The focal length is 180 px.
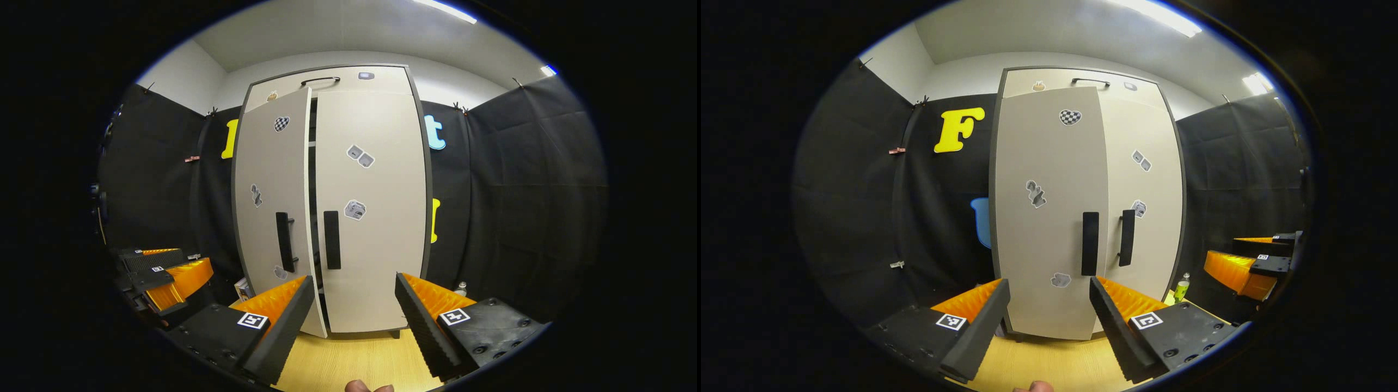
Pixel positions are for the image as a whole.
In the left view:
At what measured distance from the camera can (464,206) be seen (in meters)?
1.042

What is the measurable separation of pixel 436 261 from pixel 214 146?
1.894 metres

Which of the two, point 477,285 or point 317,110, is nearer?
point 317,110

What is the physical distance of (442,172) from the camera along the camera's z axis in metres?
1.040

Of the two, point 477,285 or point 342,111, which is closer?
point 342,111

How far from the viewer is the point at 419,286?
0.108 m

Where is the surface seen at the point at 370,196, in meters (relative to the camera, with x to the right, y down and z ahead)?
(0.048, -0.010, 0.403)

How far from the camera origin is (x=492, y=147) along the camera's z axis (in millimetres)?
802

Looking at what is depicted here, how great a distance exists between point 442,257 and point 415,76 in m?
1.669

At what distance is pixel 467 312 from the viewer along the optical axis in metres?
0.057

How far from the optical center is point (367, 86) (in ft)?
1.311

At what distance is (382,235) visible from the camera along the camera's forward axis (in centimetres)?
40.5

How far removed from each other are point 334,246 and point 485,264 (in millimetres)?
1079

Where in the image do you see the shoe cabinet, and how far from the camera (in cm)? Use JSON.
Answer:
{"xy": [370, 79], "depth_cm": 39.8}

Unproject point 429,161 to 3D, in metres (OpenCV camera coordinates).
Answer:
(0.197, -0.107, 0.394)

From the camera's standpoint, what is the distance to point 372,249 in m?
0.408

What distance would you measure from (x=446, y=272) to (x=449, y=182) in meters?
0.756
